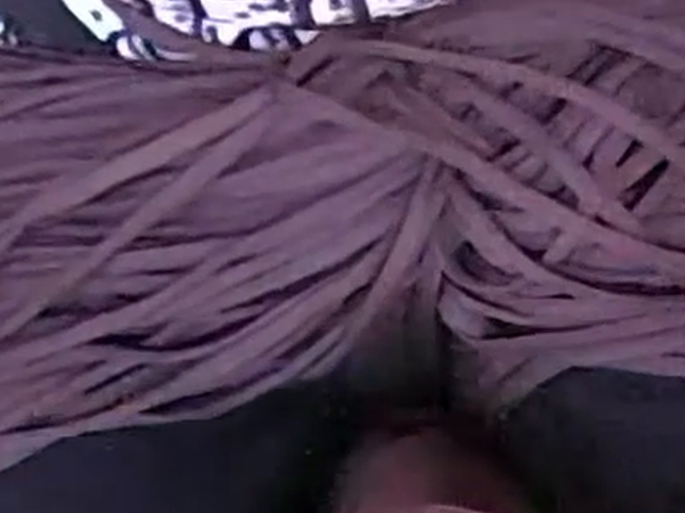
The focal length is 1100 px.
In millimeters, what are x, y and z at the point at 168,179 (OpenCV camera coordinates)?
(-47, -21, 317)

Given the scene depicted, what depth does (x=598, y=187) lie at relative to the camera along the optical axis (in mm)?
290

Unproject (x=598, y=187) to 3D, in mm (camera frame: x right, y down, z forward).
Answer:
(68, -19, 290)

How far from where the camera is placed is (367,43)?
0.31m

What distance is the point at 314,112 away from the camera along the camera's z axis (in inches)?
11.95

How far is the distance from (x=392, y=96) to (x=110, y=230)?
87 millimetres

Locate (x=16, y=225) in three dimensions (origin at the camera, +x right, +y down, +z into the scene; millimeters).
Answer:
(-91, -8, 337)

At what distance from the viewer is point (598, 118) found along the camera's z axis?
0.953ft

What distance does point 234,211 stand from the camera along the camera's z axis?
323 millimetres

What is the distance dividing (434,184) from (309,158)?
0.114ft

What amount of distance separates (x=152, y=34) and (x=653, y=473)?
19.8 centimetres

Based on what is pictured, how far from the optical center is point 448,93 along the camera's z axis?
1.010ft

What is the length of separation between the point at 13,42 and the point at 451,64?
0.15 meters

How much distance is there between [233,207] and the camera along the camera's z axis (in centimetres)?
32.2

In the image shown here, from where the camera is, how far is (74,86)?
33.7 cm

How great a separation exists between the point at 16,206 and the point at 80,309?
0.03 m

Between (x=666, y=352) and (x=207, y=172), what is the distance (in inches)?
5.54

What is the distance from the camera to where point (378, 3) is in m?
0.30
